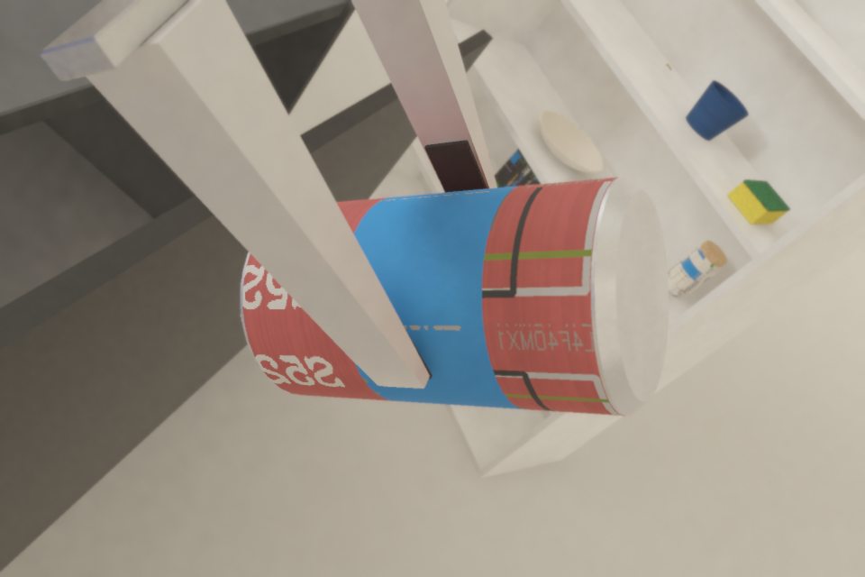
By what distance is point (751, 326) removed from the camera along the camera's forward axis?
2.974 meters

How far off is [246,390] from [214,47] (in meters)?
1.318

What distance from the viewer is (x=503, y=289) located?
19.7 cm

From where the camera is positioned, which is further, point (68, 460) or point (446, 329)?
point (68, 460)

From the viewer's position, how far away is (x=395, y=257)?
0.708ft

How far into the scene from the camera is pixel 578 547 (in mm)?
1656

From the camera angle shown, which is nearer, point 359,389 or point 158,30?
point 158,30

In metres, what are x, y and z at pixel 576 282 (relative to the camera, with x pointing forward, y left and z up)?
(0.188, -0.035, 0.001)

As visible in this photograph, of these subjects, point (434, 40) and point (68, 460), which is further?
point (68, 460)

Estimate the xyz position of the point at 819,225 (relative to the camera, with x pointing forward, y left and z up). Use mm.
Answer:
(1152, -580, 94)

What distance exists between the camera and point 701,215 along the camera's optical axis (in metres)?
1.562

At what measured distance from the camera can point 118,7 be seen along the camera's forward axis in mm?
131

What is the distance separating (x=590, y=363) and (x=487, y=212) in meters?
0.050

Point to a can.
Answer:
[494, 299]

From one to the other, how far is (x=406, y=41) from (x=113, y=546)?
108.3cm

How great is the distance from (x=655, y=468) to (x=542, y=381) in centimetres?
194.3

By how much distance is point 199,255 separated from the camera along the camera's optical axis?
62.6 centimetres

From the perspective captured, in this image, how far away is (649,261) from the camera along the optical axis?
0.711 feet
